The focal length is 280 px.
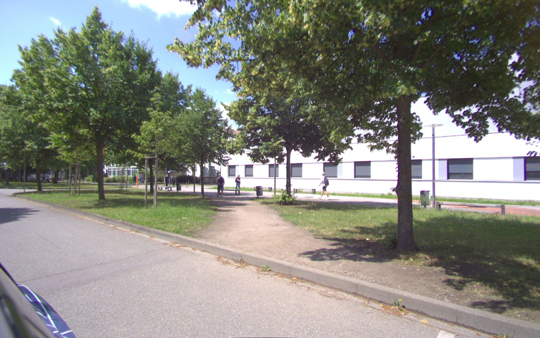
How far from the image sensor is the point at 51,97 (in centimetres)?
1235

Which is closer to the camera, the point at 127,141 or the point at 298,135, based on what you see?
the point at 298,135

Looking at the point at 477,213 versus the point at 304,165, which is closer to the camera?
the point at 477,213

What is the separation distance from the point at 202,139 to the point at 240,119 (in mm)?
5182

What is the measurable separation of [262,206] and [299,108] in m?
4.78

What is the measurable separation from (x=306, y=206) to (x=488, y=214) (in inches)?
269

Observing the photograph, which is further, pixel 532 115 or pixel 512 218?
pixel 512 218

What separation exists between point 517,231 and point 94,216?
1209 centimetres

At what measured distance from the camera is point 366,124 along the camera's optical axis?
7214 millimetres

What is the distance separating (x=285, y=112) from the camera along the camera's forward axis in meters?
12.5

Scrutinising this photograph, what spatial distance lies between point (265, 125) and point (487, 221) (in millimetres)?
7924

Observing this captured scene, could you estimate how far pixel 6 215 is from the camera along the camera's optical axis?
10830 mm

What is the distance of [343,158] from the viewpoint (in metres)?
15.5

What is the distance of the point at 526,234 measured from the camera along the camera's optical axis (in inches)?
257

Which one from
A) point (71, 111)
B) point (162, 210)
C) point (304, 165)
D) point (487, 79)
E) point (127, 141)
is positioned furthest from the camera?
point (304, 165)

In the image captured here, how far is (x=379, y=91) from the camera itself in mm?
3567

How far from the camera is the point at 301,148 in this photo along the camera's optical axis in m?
15.0

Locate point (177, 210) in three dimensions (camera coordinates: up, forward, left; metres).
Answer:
(-1.40, 9.55, 3.02)

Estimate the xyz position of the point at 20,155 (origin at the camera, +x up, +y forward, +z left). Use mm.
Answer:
(919, 21508, 18832)

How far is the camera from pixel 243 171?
3507cm

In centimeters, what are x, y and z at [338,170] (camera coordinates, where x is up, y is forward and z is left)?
(-23, 2632, -682)

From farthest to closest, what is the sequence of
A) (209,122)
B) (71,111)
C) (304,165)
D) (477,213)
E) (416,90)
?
(304,165), (209,122), (71,111), (477,213), (416,90)

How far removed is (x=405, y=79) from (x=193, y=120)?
15.7 m
